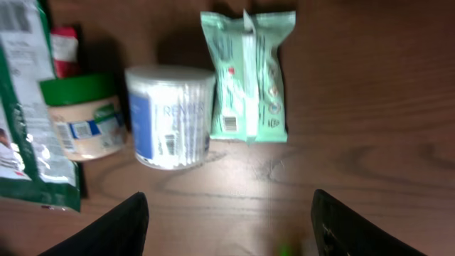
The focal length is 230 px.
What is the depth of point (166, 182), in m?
0.31
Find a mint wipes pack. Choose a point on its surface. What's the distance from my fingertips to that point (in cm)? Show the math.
Where the fingertips would meet: pixel (224, 211), depth ≈ 9.5 cm
Mint wipes pack: pixel (245, 39), depth ≈ 19.9 cm
Ahead = object depth − fingertip depth = 19.9 − 9.5 = 10.4 cm
Right of the fingertips ≈ 1.8 cm
Down from the fingertips ≈ -11.0 cm
Straight-line distance = √(ahead² + right² + down²) = √(10.4² + 1.8² + (-11.0)²) = 15.2 cm
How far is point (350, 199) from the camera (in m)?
0.27
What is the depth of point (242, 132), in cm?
24.5
